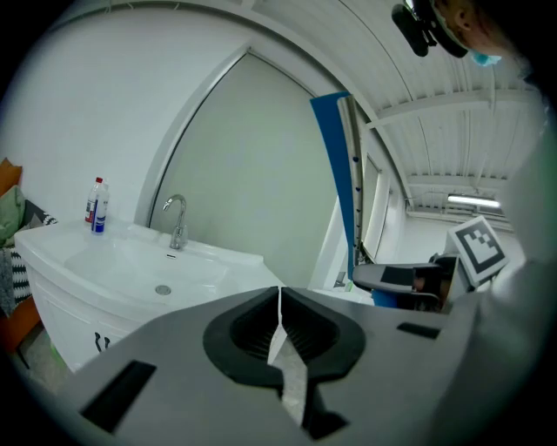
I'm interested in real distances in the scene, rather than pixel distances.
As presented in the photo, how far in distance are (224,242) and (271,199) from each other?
512mm

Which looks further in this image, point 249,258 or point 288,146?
point 288,146

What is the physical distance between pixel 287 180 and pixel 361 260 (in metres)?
1.065

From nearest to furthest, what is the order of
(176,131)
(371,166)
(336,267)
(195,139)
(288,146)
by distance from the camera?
(176,131) → (195,139) → (288,146) → (336,267) → (371,166)

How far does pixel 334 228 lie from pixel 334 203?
0.304m

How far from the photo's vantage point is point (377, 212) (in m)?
1.979

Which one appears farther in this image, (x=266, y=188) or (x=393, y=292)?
(x=266, y=188)

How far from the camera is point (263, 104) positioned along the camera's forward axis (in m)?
0.921

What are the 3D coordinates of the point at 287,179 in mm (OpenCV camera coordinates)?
(85, -382, 1137)

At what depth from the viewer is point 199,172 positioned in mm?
796

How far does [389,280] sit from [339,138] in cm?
15.1

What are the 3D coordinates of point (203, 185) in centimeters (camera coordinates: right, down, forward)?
(-51.6, -26.0, 82.0)

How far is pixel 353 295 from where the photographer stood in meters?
1.505

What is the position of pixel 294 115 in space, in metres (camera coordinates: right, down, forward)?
(0.163, -1.059, 1.083)

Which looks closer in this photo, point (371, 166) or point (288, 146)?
point (288, 146)

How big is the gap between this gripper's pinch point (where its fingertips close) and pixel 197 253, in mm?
688

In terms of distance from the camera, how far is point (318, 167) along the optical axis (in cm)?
130.4

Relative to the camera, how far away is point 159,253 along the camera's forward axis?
477 millimetres

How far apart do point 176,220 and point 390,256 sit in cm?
380.4

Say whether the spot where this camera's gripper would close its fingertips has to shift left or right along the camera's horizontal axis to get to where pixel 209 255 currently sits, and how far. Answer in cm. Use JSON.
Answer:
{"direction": "left", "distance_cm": 39.3}

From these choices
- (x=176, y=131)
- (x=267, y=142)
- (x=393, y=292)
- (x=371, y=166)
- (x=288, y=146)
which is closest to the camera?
(x=393, y=292)

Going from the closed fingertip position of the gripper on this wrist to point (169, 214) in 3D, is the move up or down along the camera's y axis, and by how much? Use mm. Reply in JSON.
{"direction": "up", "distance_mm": 107}

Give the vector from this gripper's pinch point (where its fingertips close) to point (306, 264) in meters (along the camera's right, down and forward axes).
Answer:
(0.307, 0.404, 1.281)

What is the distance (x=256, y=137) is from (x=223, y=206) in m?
0.619

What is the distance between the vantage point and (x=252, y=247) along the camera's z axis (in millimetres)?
1060

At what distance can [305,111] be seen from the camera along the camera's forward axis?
113.9 centimetres

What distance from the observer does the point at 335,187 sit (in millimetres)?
1468
